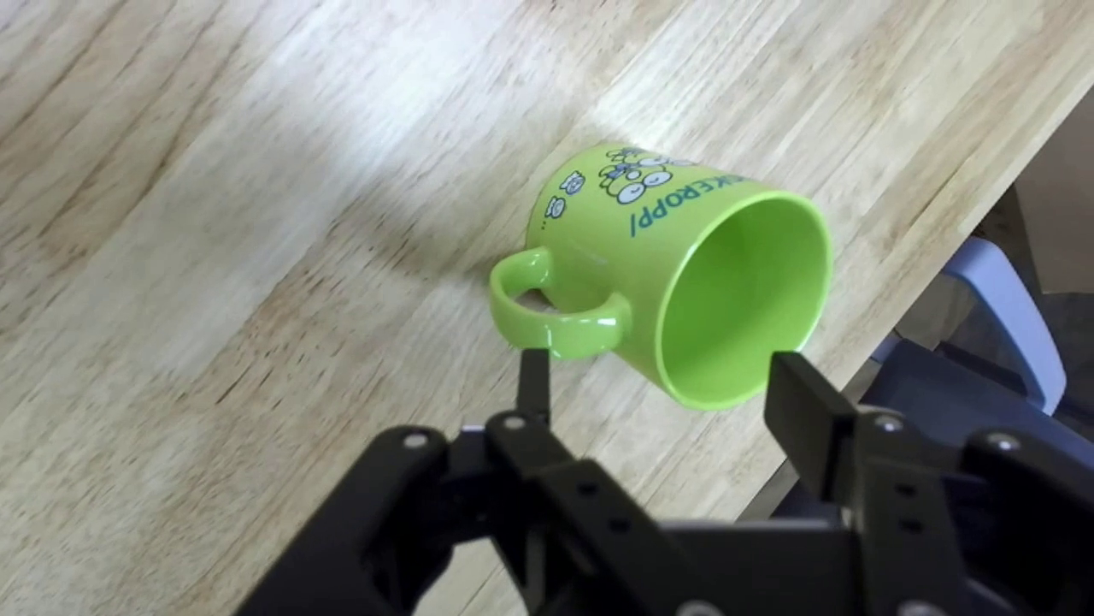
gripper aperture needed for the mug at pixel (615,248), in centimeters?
About 7.8cm.
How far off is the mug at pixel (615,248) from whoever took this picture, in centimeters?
About 22.1cm.
